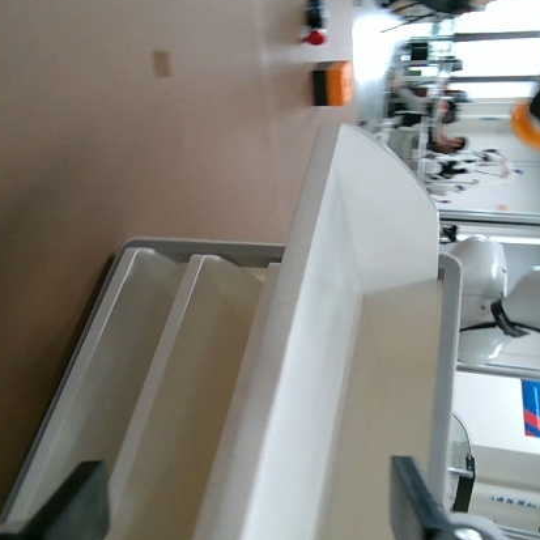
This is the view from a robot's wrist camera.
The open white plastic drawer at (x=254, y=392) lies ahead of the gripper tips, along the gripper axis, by 0.051 meters.
